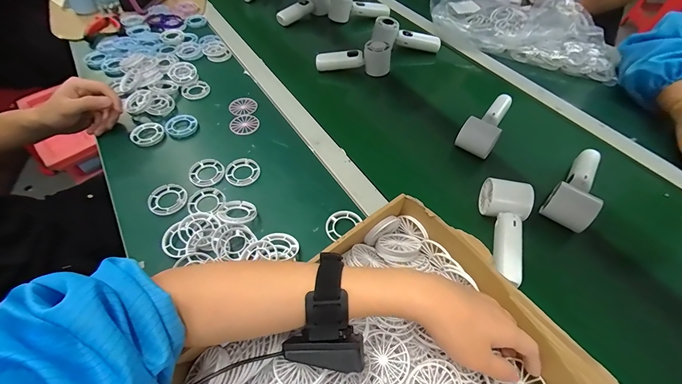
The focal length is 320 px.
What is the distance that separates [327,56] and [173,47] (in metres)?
0.349

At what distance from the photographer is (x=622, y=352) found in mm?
711

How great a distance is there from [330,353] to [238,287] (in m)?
0.099

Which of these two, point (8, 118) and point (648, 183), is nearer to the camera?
point (8, 118)

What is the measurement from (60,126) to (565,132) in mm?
1060

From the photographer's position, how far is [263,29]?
100.1 centimetres

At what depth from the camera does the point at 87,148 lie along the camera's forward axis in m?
0.784

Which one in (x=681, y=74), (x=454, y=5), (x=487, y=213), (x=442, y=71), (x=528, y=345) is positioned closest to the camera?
(x=528, y=345)

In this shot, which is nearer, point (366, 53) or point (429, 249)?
point (429, 249)

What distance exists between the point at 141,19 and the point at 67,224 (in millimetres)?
523

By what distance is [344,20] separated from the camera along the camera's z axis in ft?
2.753

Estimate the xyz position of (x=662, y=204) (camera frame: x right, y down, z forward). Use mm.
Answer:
(689, 28, 679)

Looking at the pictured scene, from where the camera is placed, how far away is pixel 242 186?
0.487 m

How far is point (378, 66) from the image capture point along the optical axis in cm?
66.7

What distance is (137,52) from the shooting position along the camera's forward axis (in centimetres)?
70.0

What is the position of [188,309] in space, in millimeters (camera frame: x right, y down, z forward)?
(-122, 95, 254)

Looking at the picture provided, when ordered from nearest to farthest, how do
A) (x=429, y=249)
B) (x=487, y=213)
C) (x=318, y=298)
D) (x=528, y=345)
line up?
(x=318, y=298), (x=528, y=345), (x=429, y=249), (x=487, y=213)

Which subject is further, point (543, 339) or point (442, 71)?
point (442, 71)

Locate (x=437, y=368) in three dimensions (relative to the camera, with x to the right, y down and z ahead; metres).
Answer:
(0.093, 0.170, 0.305)

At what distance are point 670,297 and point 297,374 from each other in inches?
32.00

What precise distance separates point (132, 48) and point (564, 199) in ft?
2.835

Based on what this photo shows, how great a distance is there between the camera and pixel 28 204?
2.015 ft

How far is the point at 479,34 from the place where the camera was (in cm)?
73.4
